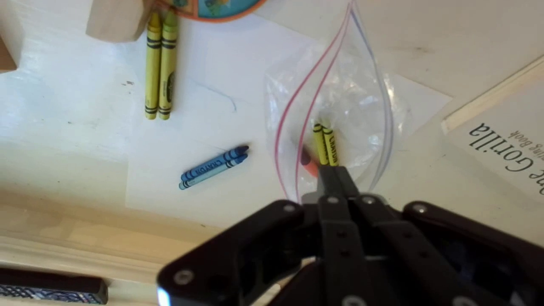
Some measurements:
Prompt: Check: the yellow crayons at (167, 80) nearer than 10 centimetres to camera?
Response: No.

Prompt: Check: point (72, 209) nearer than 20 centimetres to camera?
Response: No.

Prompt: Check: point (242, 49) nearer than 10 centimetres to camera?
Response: No.

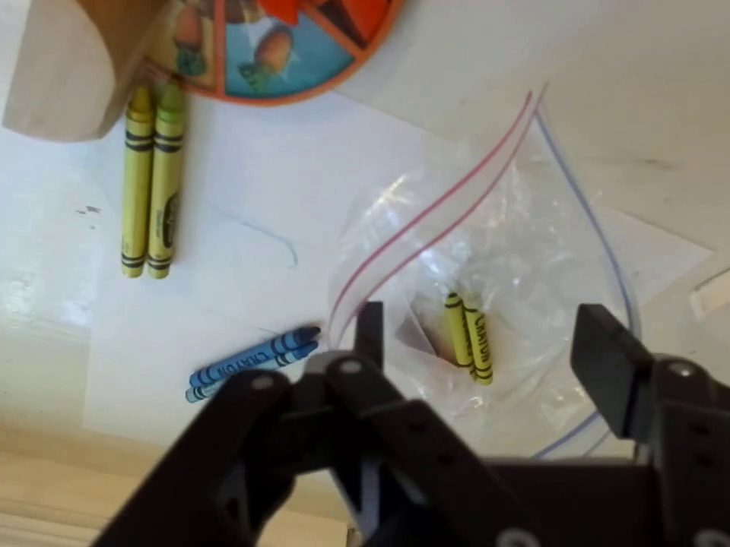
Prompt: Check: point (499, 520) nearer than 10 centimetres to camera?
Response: Yes.

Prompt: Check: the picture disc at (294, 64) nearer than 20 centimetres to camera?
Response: Yes.

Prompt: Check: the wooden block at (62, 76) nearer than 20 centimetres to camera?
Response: Yes.

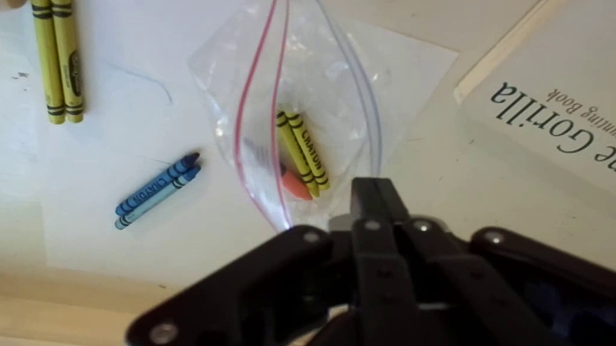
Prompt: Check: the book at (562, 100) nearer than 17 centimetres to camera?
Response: No.

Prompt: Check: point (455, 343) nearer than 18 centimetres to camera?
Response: Yes.

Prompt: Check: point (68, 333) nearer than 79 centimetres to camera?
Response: Yes.

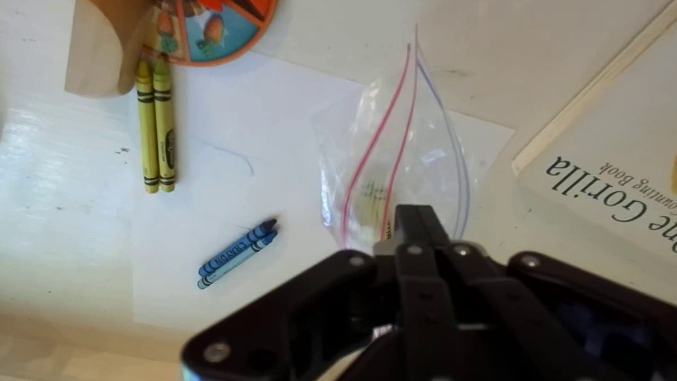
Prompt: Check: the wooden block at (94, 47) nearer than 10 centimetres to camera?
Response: No.

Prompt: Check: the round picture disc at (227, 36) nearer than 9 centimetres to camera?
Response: No.

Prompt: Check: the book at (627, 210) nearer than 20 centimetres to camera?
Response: No.

